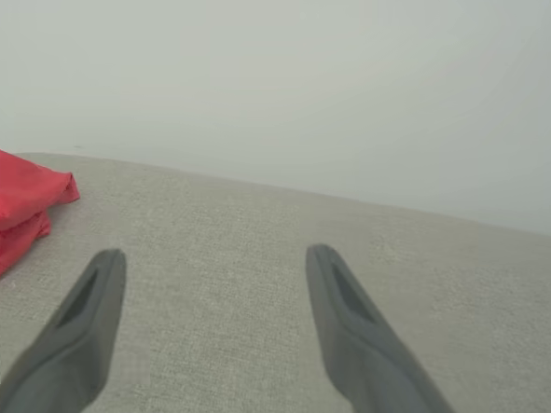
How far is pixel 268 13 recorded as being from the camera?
605 millimetres

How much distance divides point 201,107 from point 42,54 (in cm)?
25.5

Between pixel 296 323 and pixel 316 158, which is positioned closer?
pixel 296 323

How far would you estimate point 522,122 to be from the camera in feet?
2.063

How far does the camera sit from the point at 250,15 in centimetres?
60.9

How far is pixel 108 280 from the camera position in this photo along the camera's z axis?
0.297ft

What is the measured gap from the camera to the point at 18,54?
66.7 cm

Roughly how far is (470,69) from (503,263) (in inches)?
11.99

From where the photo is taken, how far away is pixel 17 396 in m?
0.063

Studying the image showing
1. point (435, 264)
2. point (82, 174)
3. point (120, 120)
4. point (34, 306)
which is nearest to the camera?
point (34, 306)

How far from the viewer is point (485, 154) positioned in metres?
0.652

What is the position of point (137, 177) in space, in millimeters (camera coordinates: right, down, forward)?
(-149, -31, 483)

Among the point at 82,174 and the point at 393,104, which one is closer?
the point at 82,174

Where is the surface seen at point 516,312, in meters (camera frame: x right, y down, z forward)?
(0.173, 0.077, 0.340)

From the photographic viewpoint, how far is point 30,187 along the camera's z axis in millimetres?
338

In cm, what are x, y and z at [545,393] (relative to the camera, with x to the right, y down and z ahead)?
(15.8, 11.0, 27.2)

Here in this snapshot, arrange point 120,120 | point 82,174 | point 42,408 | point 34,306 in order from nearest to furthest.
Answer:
1. point 42,408
2. point 34,306
3. point 82,174
4. point 120,120

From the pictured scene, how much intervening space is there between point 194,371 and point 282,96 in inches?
18.65

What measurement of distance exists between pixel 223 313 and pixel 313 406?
0.085m

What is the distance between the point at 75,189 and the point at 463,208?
53.5cm

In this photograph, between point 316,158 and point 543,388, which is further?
point 316,158

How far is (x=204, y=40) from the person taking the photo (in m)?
0.630

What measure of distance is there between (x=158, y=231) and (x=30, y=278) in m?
0.107
